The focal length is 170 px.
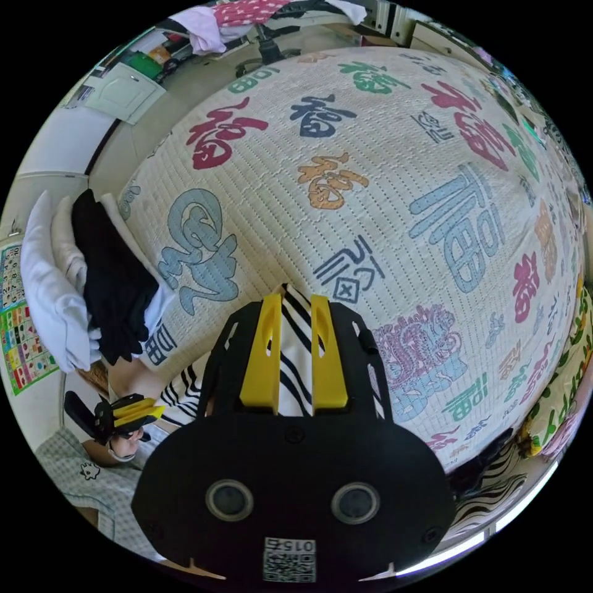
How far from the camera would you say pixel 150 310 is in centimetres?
15.3

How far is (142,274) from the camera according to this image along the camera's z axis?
0.14m

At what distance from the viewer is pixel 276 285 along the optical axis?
0.12 meters
